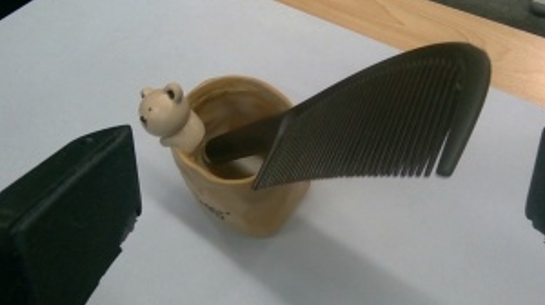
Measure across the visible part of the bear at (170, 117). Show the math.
Physical span ≈ 2.4 cm
Opposite edges: (148, 131), (188, 107)
Span in the image = √((188 - 148)² + (131 - 107)²) = 47 px
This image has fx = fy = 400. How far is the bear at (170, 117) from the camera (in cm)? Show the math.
Distance = focal length × physical span / span in the image = 400 × 2.4 / 47 = 20.4 cm
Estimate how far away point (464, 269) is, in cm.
23.0
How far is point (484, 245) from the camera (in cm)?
23.7
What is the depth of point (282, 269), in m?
0.243
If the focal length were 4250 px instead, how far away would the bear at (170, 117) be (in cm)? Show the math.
Distance = focal length × physical span / span in the image = 4250 × 2.4 / 47 = 217.0 cm
